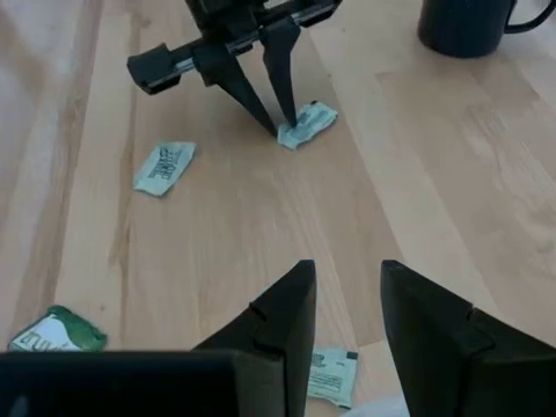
1. Work out which of the point at column 255, row 187 and the point at column 156, row 124 is closer to the camera. Reply in plain English.
That's the point at column 255, row 187.
2. Distance of the point at column 321, row 94 from the lens? Reply in plain English.
It's roughly 13.9 inches from the lens.
3. whats closer to the camera the point at column 529, row 311 or the point at column 290, row 147
Reply in plain English.
the point at column 529, row 311
4. The point at column 191, row 260 nearer to the lens than the point at column 131, row 82? Write 1 for yes and 0 for no.
1
5. how far apart the point at column 290, row 147 and the point at column 191, row 260
Reply in plain English.
Roughly 4.8 inches in a straight line.
